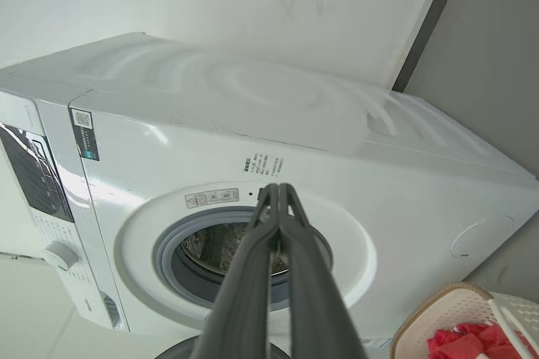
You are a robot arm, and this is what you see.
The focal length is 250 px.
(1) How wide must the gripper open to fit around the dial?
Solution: 2.1 inches.
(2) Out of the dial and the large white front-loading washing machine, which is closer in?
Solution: The large white front-loading washing machine.
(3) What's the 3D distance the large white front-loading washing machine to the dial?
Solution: 16.2 inches.
